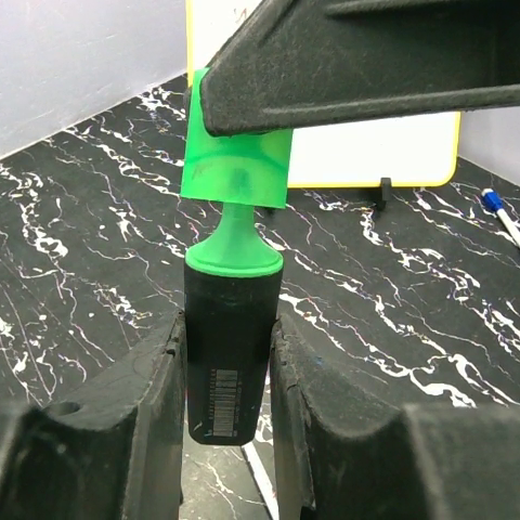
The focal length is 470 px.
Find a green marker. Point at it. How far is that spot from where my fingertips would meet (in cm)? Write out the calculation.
Where the fingertips would meet: at (228, 320), depth ~ 14.9 cm
Green marker: at (236, 167), depth ~ 11.2 cm
Forward = object depth - fingertip depth = 11.2 - 14.9 = -3.7 cm
Right of the fingertips ~ 0.2 cm
Down from the fingertips ~ -4.1 cm
Distance = sqrt(forward**2 + right**2 + down**2) = sqrt((-3.7)**2 + 0.2**2 + (-4.1)**2) = 5.5 cm
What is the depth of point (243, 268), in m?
0.124
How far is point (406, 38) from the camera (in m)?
0.104
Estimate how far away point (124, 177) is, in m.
0.625
